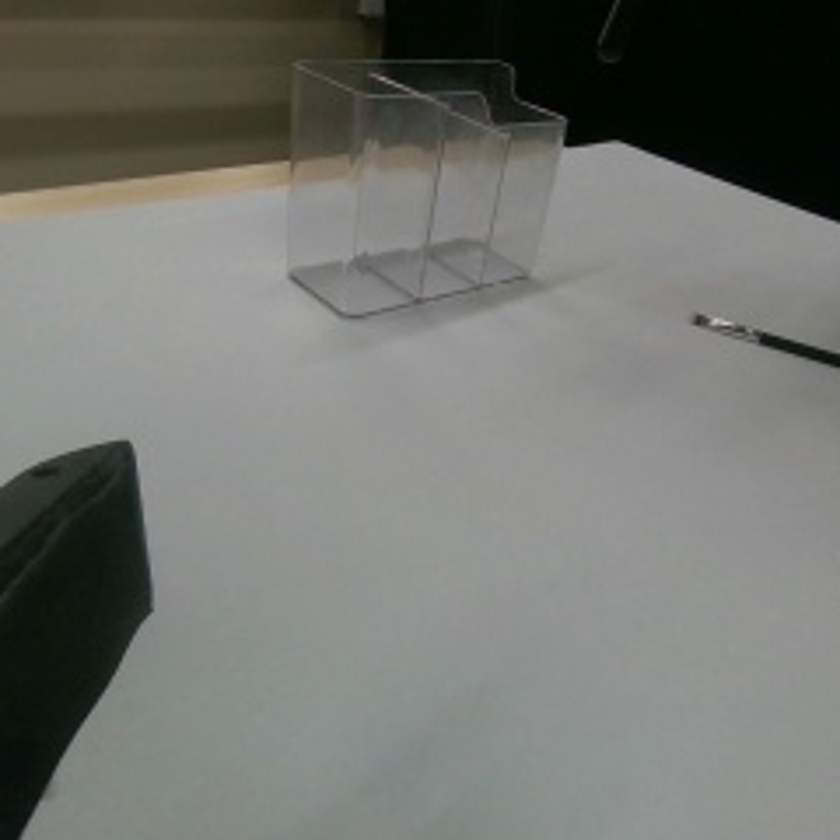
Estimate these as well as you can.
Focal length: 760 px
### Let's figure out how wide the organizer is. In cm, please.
Roughly 12.9 centimetres.

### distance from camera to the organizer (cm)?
Roughly 32.3 centimetres.

